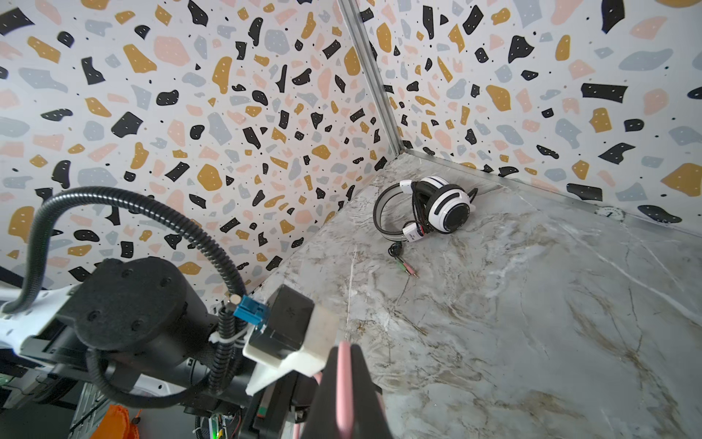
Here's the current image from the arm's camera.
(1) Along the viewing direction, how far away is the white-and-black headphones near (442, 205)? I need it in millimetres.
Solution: Estimated at 513mm.
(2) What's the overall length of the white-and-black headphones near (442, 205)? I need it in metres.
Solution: around 0.237m
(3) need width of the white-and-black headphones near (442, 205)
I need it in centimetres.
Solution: About 12.1cm across.
